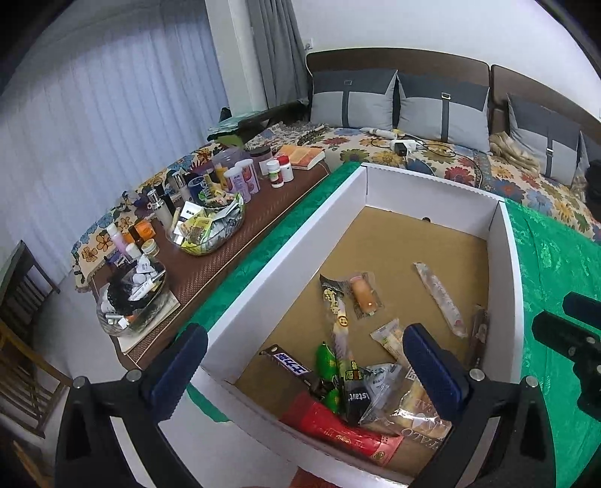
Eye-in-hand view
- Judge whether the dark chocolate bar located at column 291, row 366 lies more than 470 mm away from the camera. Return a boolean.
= False
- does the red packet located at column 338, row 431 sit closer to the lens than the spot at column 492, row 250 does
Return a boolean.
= True
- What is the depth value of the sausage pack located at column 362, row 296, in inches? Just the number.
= 12.9
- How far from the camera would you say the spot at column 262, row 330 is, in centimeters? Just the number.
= 29.7
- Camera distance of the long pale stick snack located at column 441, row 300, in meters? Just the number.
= 0.303
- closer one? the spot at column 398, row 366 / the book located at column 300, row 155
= spot at column 398, row 366
